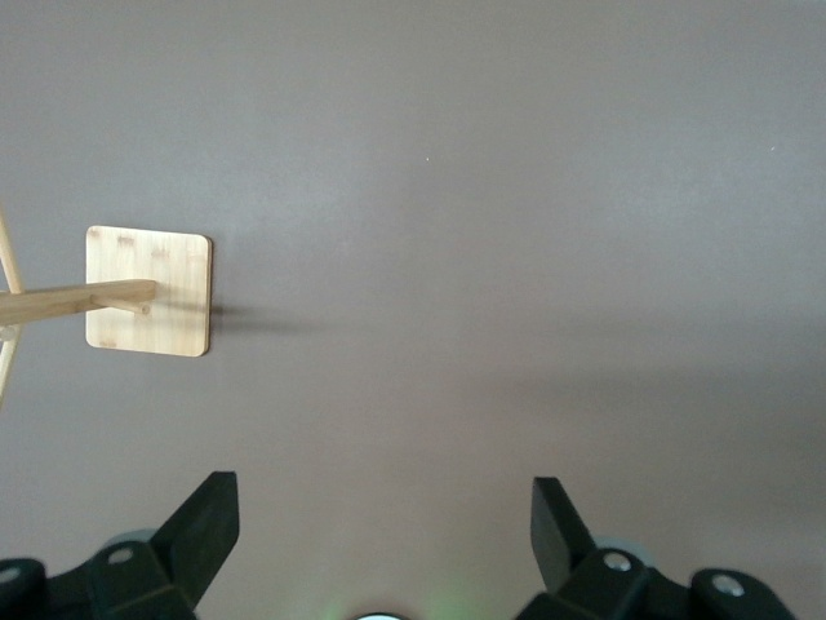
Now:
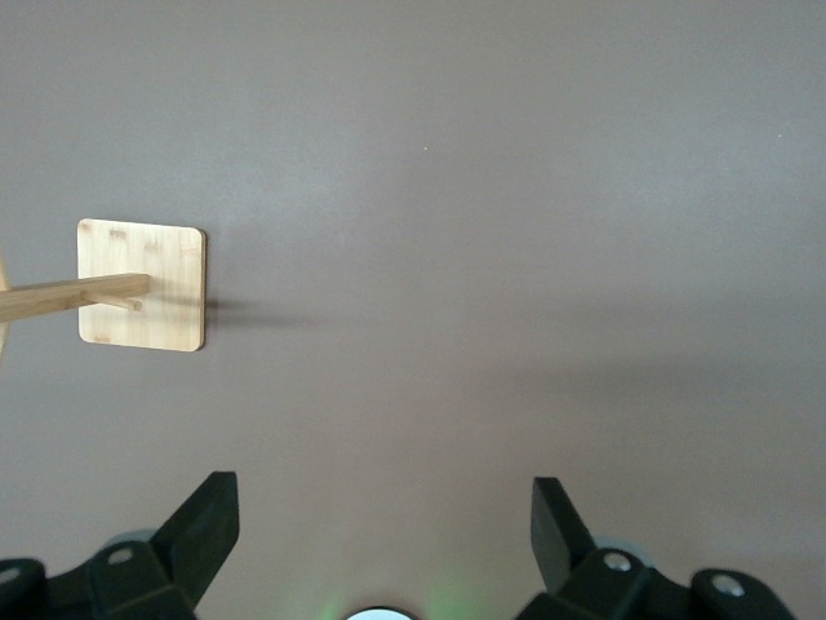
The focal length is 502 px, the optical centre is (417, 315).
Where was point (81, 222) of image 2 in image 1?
[91, 229]
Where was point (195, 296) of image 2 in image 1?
[200, 302]
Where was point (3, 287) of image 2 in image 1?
[16, 289]
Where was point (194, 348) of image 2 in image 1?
[199, 353]
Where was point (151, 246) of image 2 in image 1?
[158, 252]
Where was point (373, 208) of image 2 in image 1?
[376, 217]
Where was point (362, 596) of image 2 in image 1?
[362, 601]
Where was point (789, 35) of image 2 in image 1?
[780, 52]
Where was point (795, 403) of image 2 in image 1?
[791, 410]
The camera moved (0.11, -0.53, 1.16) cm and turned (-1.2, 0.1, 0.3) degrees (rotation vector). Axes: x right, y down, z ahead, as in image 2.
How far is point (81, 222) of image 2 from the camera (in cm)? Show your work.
In image 1: (91, 229)
Lens distortion: small
With the camera's turn undone = (91, 229) rotated by (1.2, -0.1, -0.3) degrees = (88, 220)
Parallax in x = 88 - 81 = 7 px, too small to triangulate
Depth: about 62.0 cm
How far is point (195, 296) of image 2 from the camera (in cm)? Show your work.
In image 1: (200, 302)
Lens distortion: small
With the camera's turn undone = (200, 302) rotated by (1.2, -0.1, -0.3) degrees = (199, 293)
Parallax in x = 199 - 195 = 4 px, too small to triangulate
Depth: about 63.2 cm
